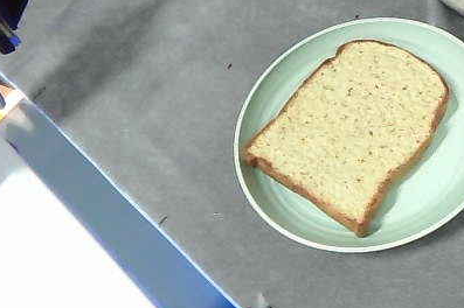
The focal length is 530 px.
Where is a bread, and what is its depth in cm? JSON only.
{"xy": [351, 130], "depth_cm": 40.1}
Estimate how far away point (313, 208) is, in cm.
40.4
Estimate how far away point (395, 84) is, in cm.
40.5
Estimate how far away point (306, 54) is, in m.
0.44
